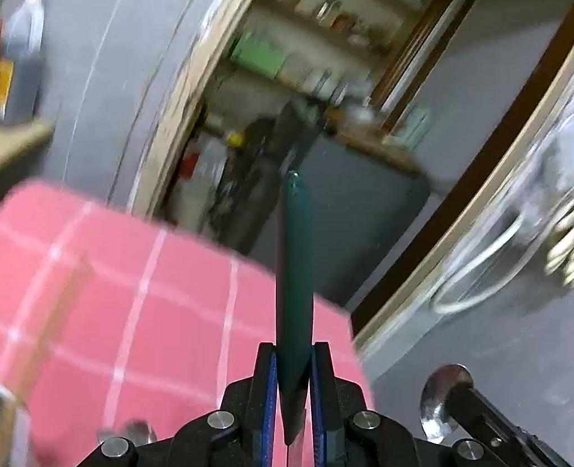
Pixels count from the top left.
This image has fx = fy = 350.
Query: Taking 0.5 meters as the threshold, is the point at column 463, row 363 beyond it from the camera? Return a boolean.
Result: true
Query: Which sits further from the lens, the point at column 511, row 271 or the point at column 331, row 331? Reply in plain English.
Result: The point at column 511, row 271 is the farther one.
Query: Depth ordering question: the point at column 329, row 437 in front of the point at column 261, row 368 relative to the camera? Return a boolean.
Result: true
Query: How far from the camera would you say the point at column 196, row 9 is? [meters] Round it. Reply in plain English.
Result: That's 0.48 meters.
